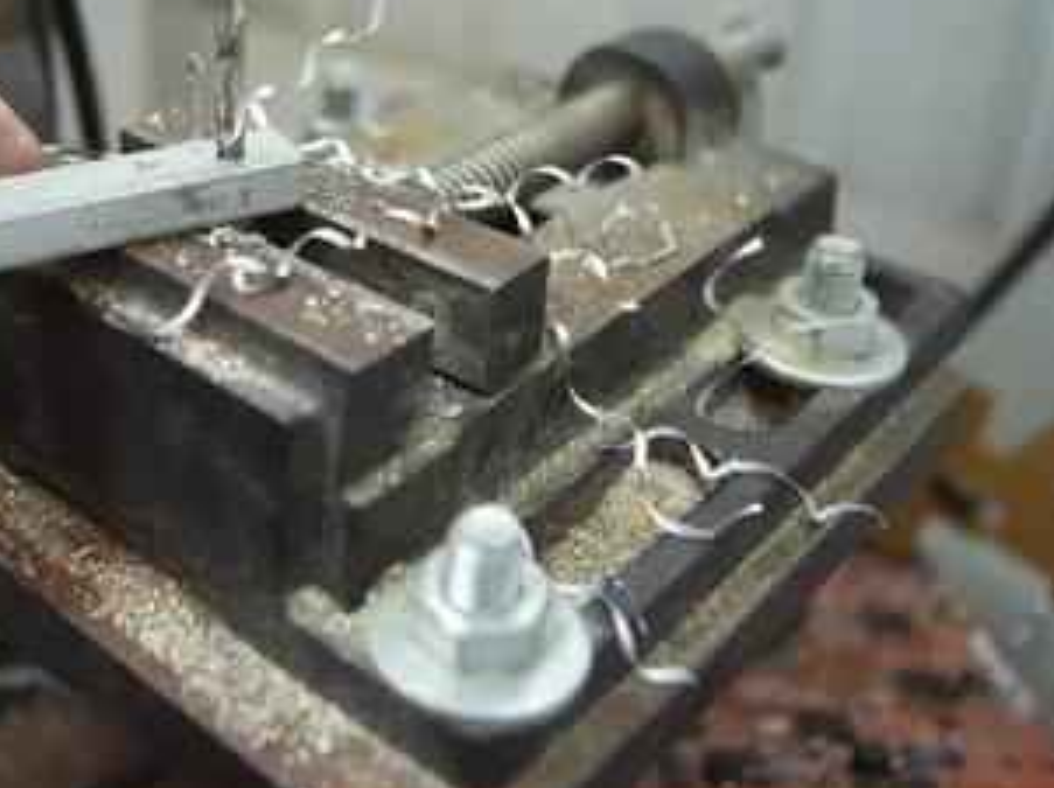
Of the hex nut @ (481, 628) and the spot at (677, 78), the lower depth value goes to the hex nut @ (481, 628).
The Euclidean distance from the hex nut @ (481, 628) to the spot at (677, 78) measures 168mm.
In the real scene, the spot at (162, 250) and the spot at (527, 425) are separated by 69mm, point to point.
